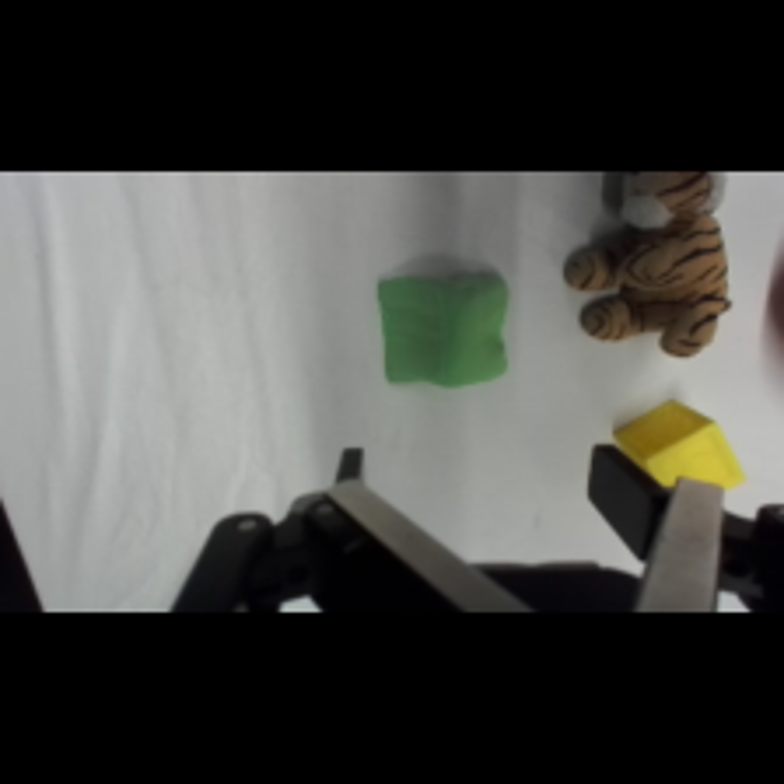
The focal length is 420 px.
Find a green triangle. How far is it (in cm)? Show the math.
Location: (442, 327)
Edges: (388, 334), (503, 329)
Size in the image = √((503 - 388)² + (334 - 329)²) = 115 px
Actual size ≈ 8.6 cm
Depth = focal length × actual size / size in the image = 420 × 8.6 / 115 = 31.4 cm
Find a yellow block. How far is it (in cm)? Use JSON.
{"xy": [680, 446], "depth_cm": 30.4}
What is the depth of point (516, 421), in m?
0.36
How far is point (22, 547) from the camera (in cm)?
41.0
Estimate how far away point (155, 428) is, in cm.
37.0
